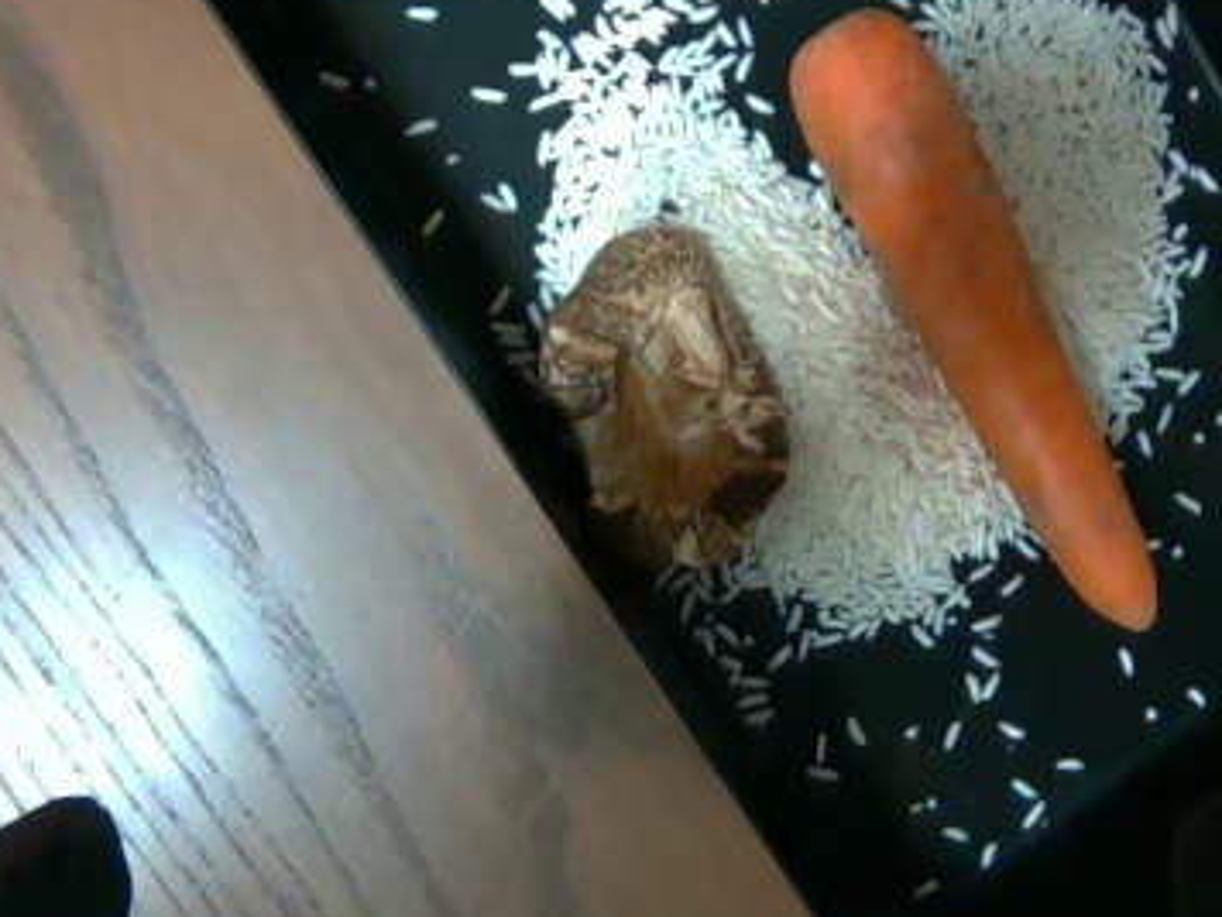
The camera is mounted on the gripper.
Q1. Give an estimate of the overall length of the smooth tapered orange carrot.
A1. 13.5 cm

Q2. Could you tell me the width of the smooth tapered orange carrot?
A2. 2.3 cm

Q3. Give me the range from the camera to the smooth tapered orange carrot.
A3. 20.9 cm

